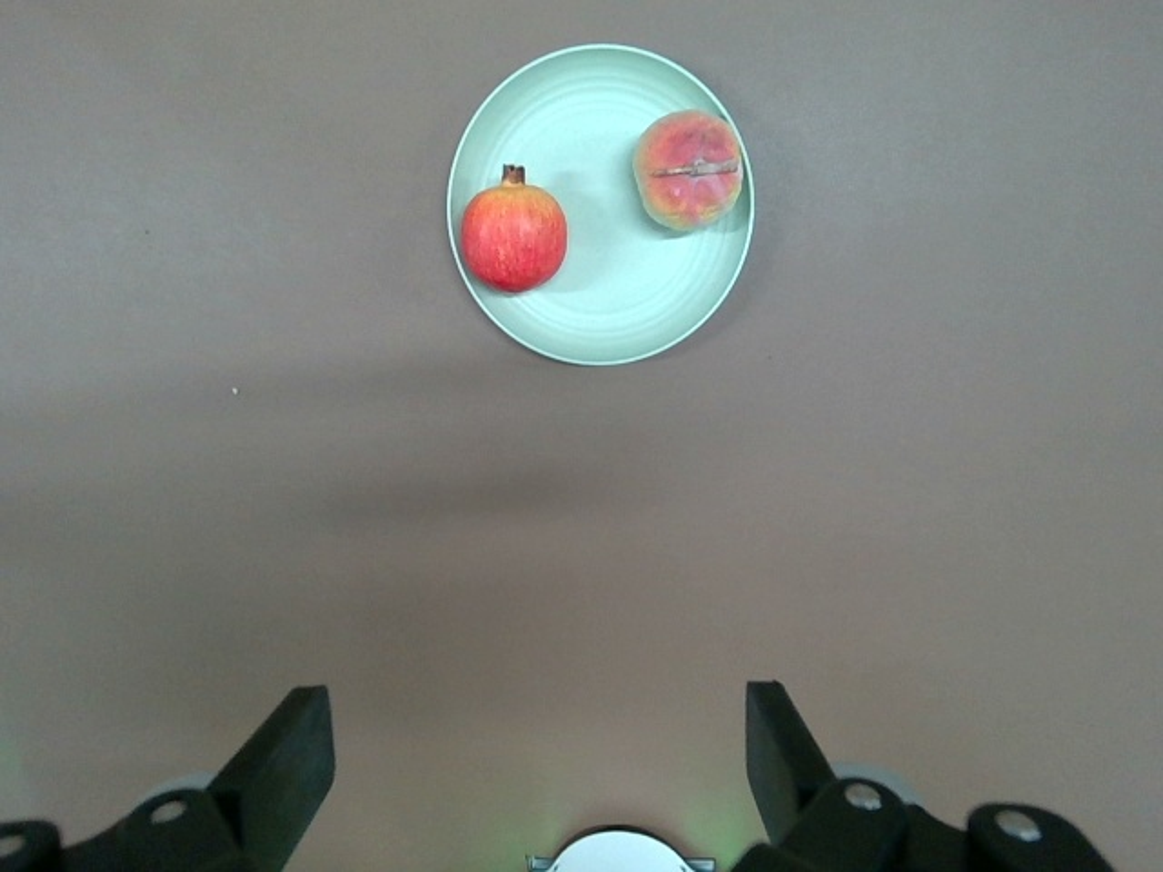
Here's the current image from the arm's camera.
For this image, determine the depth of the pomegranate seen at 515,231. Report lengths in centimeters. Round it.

About 48 centimeters.

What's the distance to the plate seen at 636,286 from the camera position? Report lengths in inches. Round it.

Roughly 21 inches.

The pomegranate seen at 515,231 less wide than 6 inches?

yes

